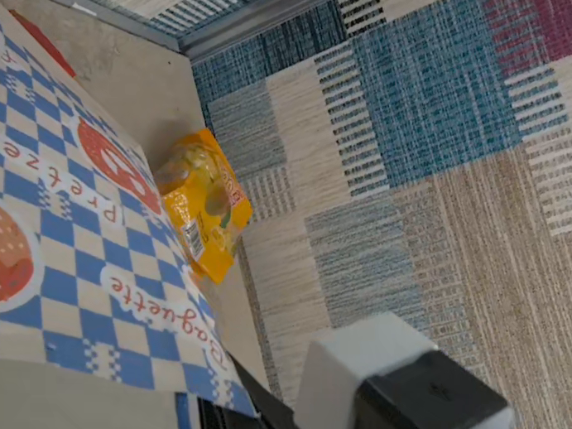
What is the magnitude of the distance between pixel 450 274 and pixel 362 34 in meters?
0.348

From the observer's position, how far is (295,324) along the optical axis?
86.4 centimetres

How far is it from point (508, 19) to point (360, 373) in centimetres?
70.6

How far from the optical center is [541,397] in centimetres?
70.2

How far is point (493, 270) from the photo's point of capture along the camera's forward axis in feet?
2.386

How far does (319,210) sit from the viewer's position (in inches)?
33.16

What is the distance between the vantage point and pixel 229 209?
76.5 cm

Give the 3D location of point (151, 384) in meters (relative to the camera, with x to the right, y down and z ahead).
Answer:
(-0.042, 0.051, 0.184)

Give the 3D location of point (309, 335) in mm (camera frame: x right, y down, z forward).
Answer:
(39, 174, 854)

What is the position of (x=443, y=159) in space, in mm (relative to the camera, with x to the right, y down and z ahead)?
(221, -72, 755)

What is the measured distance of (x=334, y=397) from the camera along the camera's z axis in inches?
5.29

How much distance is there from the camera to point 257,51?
882mm

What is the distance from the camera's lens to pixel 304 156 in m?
0.851

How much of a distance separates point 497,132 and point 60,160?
24.90 inches

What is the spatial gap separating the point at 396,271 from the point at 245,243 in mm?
250

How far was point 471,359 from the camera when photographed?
74.3 cm
